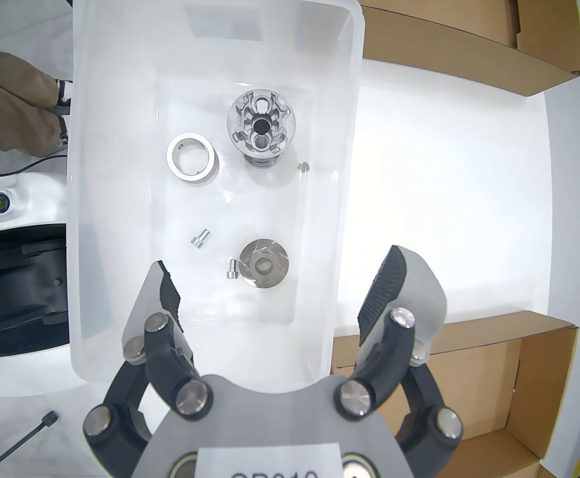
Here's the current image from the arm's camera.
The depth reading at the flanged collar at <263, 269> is twenty-four centimetres.
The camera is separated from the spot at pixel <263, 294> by twenty-six centimetres.
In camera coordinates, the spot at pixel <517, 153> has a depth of twenty-six centimetres.
